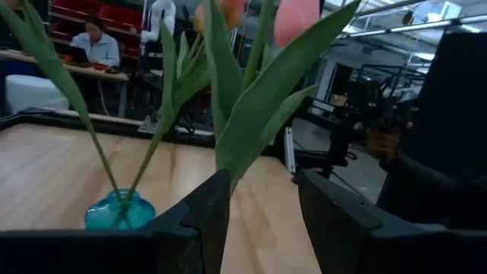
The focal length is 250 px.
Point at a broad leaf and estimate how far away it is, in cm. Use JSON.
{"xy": [225, 73], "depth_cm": 12.4}
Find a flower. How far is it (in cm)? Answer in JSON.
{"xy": [300, 20], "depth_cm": 17.5}
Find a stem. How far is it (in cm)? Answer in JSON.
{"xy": [251, 71], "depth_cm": 12.3}
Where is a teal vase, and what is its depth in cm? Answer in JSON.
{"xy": [102, 216], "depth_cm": 25.6}
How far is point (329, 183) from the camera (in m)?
0.090
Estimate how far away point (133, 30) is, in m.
3.555
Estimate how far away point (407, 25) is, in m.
4.454
